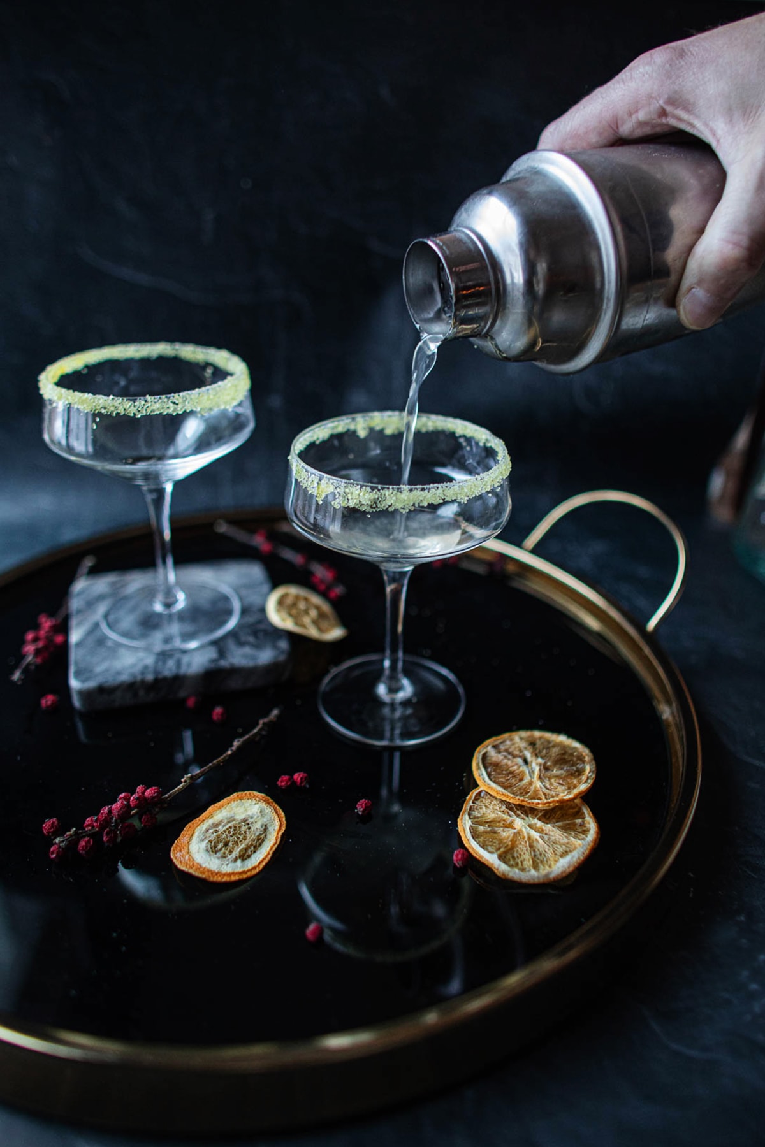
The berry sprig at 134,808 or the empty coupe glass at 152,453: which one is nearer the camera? The berry sprig, it seems.
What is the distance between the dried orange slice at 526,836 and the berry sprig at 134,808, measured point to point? About 157 millimetres.
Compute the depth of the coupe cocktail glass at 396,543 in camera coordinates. It's roughly 585 millimetres from the lens.
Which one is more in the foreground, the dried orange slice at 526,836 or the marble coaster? The dried orange slice is nearer.
